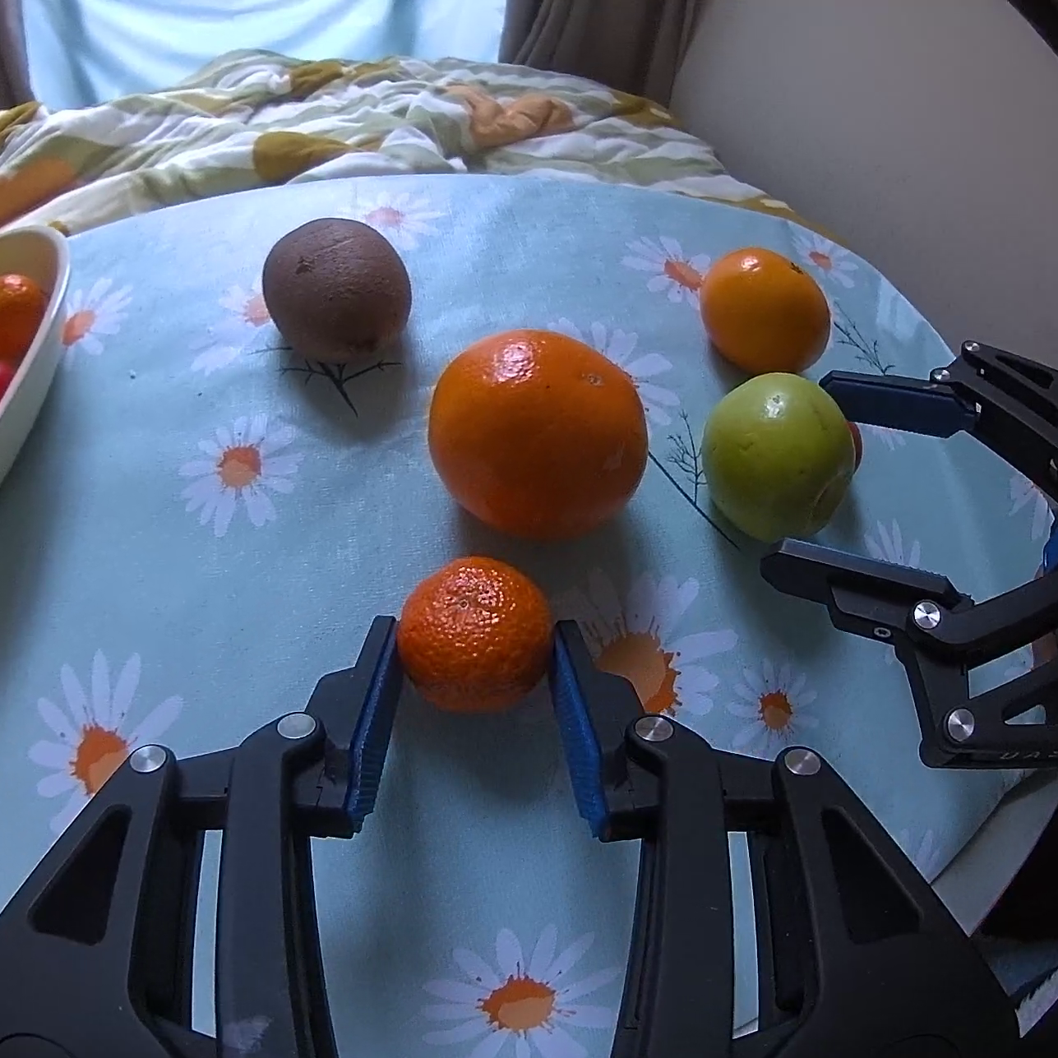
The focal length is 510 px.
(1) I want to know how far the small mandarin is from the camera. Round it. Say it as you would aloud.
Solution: ten centimetres
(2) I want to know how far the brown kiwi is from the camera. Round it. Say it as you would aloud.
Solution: fourteen centimetres
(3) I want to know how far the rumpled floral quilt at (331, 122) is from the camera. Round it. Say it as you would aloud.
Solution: sixty-two centimetres
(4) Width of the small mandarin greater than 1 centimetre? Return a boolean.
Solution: true
